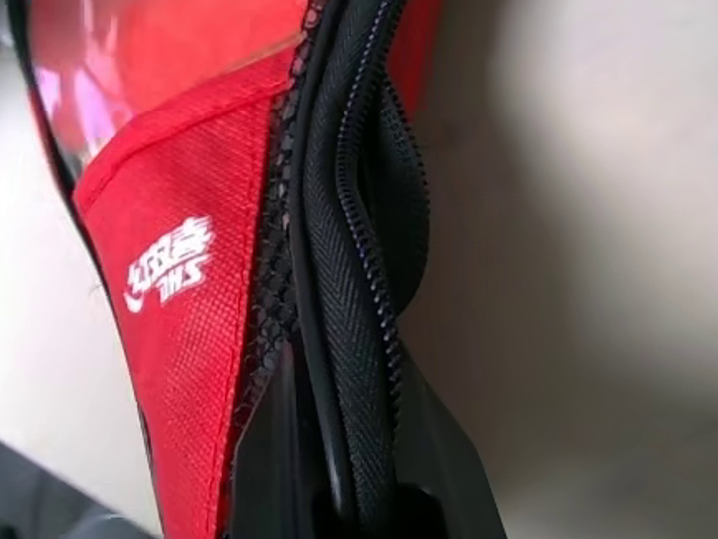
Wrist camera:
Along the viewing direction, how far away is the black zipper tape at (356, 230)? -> 0.105 meters from the camera.
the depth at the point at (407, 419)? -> Somewhere near 0.099 meters.
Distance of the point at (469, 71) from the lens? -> It's 0.166 meters away.
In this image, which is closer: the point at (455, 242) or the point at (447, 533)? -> The point at (447, 533) is the nearer one.
